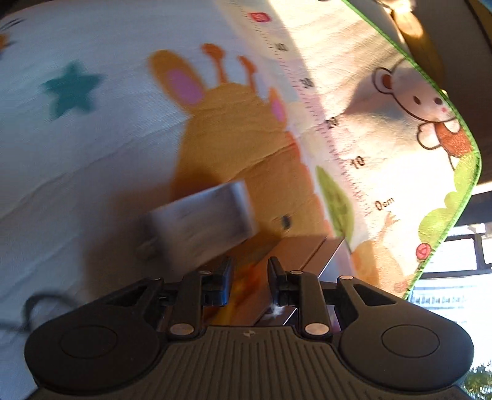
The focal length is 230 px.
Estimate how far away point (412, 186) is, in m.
0.38
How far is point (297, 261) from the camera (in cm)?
16.3
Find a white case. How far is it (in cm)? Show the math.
Position in the image: (200, 222)
Edges: (193, 194), (215, 256)
Apparent size = √((215 − 193)² + (256 − 194)²) = 66 px
Real size ≈ 4.6 cm
Depth = focal length × real size / apparent size = 230 × 4.6 / 66 = 16.0 cm
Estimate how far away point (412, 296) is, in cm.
201.1
